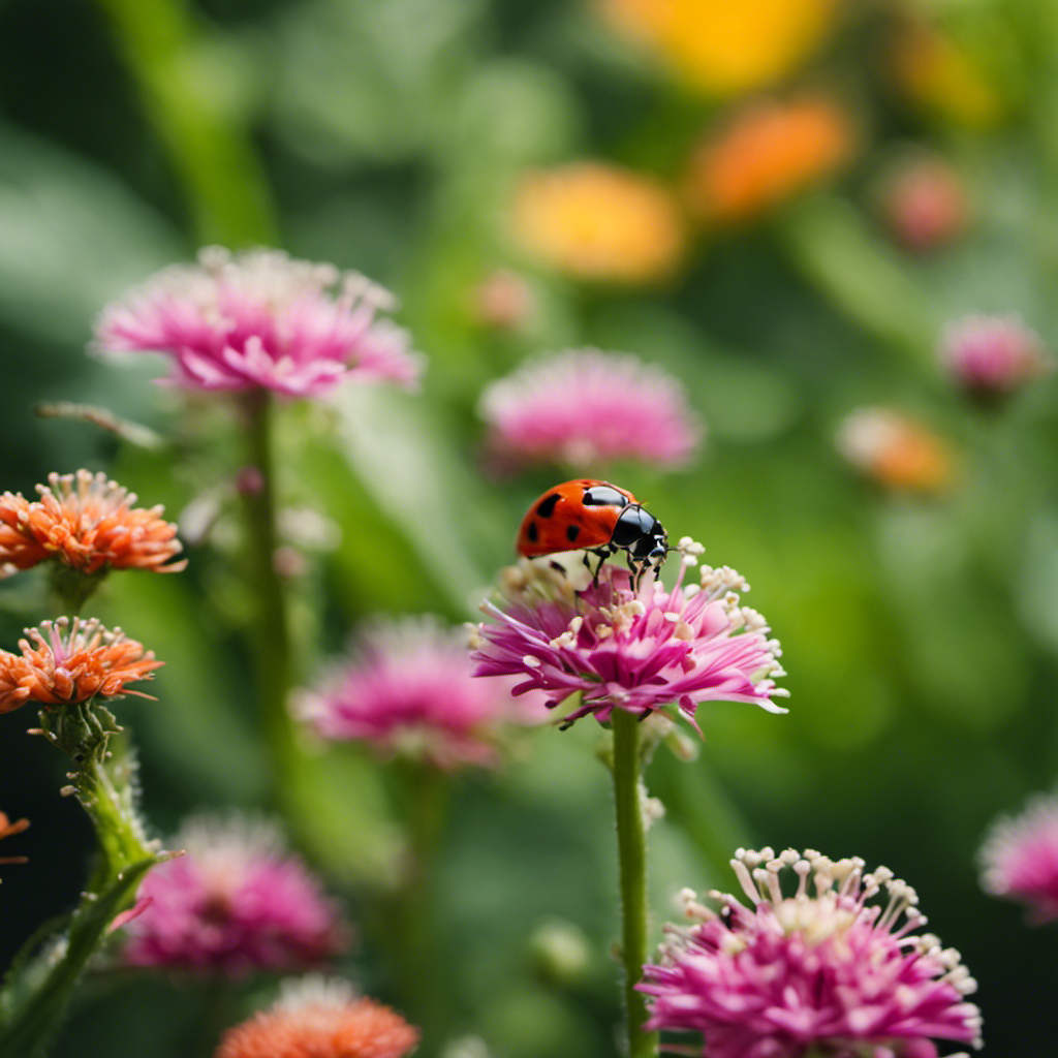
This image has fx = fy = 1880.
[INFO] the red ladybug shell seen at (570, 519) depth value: 0.090 metres.
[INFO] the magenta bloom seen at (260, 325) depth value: 0.094 metres.
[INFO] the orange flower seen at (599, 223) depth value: 0.176 metres.
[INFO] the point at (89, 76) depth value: 0.161 metres.
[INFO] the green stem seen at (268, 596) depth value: 0.104 metres.
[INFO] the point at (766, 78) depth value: 0.213 metres.
